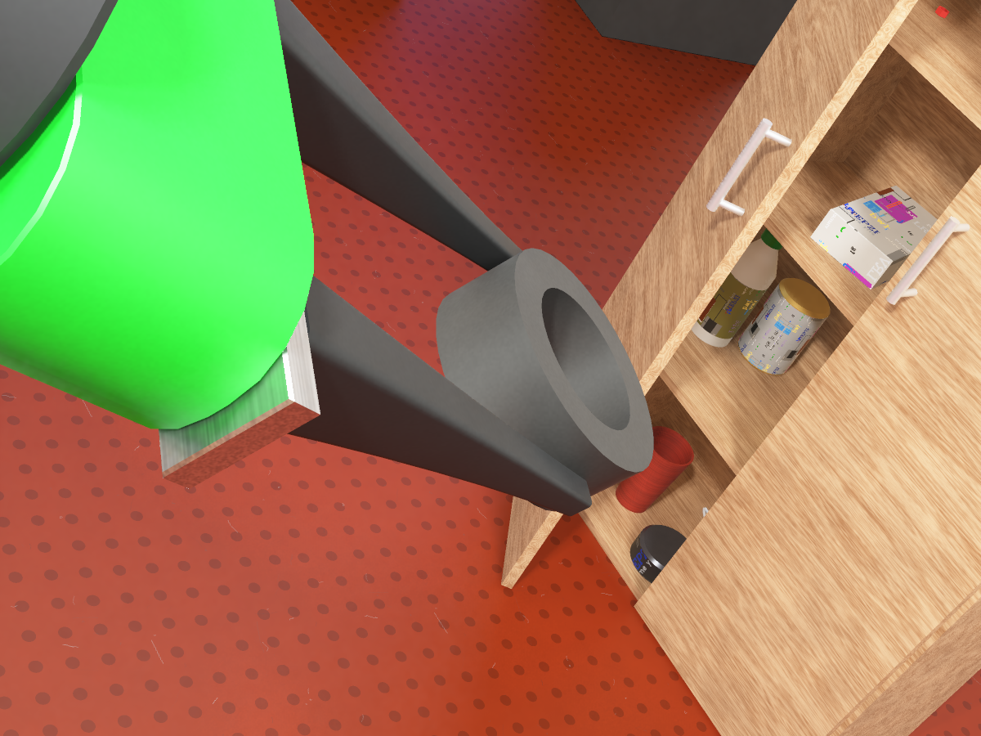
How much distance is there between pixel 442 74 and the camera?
2.57 meters

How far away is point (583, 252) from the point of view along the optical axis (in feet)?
7.62

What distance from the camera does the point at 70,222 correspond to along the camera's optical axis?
0.494 ft

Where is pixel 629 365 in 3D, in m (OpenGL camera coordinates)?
(0.030, 0.000, -0.298)

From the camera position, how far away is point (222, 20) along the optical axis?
0.19m

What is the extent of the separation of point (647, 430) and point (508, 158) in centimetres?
219.0

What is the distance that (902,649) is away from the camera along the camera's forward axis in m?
1.44

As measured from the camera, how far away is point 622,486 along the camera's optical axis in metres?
1.86

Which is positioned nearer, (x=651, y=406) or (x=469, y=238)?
(x=469, y=238)

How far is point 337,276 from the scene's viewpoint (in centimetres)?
198.7

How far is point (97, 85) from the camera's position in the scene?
0.509 feet

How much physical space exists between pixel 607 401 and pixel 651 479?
1547 millimetres

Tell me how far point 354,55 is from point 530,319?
2.30 metres

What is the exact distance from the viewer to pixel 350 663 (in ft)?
4.91

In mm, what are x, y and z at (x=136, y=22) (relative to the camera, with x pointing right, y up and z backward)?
(-43, 42, -169)

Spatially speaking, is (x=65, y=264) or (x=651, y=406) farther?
(x=651, y=406)

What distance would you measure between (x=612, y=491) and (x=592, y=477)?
162.8 centimetres

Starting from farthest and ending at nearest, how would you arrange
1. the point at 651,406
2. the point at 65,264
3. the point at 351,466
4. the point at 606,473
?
the point at 651,406 → the point at 351,466 → the point at 606,473 → the point at 65,264

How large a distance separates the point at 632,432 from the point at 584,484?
0.02 m

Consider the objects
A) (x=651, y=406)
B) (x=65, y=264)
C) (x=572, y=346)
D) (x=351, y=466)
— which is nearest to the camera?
(x=65, y=264)

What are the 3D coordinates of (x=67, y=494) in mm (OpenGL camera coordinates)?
(-458, -137, -1501)

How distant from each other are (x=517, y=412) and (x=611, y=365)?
0.04 m

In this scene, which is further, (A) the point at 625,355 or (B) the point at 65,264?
(A) the point at 625,355
